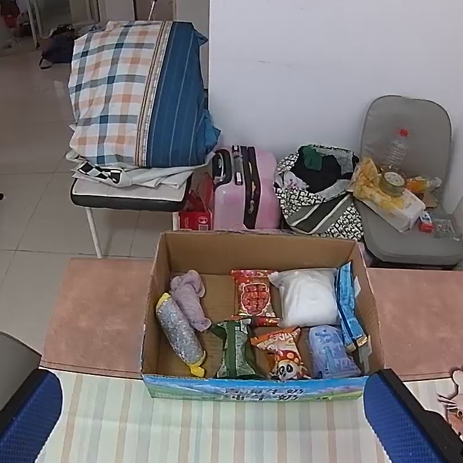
If the purple plush tows the blue packet near <328, 351> behind it, which way is the pair heading in the image, right or left?
left
If someone pokes the left side of the purple plush from the camera's perspective, does it slide farther or closer with respect to the blue packet near <328, 351>?
closer
